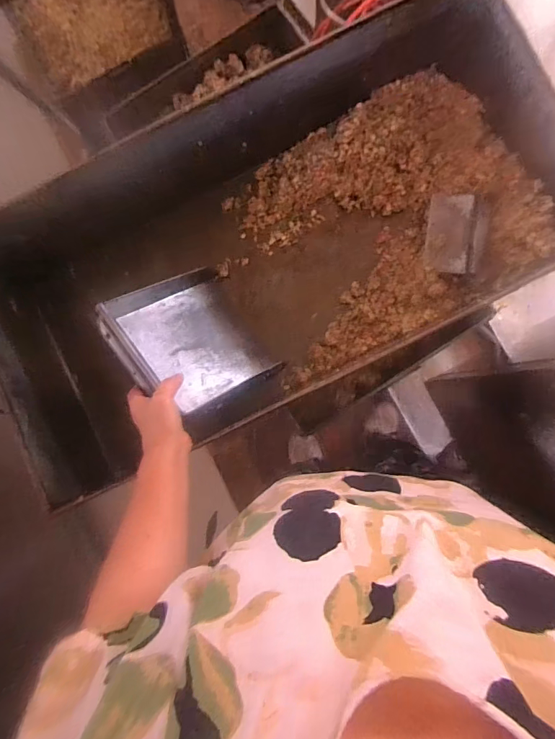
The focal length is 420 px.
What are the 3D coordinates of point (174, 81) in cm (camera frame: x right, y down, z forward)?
(-21.8, -60.8, 89.3)

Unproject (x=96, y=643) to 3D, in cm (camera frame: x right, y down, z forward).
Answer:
(-13.0, 19.6, 30.2)

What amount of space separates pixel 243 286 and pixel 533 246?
0.50m

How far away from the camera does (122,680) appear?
9.21 inches

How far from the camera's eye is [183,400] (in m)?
0.63

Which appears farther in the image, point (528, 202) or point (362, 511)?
point (528, 202)

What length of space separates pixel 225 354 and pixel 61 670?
50.8cm

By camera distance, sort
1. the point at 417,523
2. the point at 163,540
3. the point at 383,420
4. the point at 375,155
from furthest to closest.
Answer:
the point at 383,420 → the point at 375,155 → the point at 163,540 → the point at 417,523

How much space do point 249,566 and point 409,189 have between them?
2.336 feet

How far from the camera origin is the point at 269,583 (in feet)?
0.91

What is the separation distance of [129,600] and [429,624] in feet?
1.04

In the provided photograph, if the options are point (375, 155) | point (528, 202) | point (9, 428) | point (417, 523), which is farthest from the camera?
point (375, 155)

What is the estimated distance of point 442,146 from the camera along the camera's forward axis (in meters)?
0.72

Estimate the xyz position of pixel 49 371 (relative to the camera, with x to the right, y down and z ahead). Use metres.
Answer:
(-0.430, 0.003, 0.798)

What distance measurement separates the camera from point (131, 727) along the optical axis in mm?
211

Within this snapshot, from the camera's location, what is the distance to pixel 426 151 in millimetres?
735

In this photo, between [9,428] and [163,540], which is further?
[9,428]

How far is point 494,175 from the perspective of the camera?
2.300 ft

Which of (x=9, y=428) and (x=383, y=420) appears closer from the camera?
(x=9, y=428)

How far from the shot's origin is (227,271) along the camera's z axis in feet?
2.63

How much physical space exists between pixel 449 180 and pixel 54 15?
1520 millimetres

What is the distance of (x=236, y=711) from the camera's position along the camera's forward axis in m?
0.20

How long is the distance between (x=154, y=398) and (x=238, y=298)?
1.072 feet
